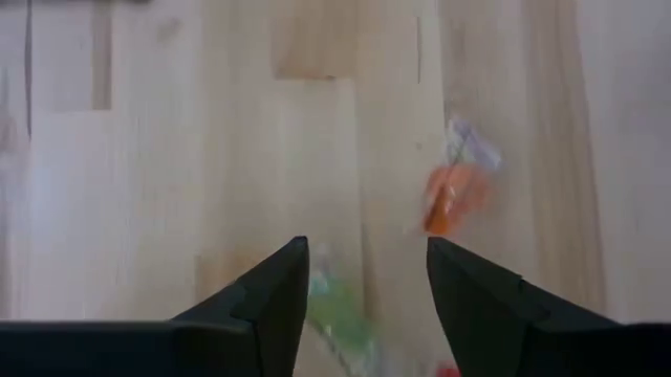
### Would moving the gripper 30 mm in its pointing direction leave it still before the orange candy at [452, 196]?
Yep.

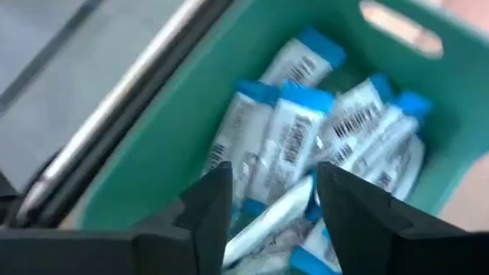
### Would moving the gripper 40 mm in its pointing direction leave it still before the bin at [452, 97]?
Yep.

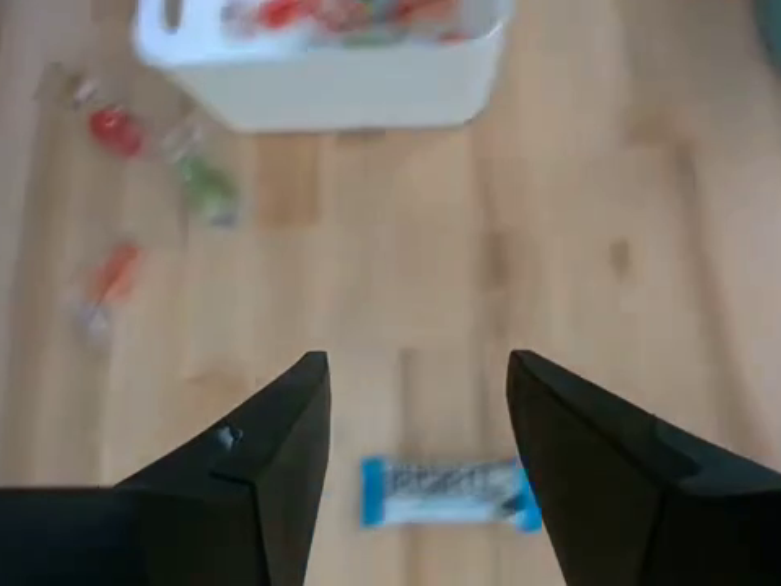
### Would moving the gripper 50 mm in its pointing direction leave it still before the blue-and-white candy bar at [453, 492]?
Yep.

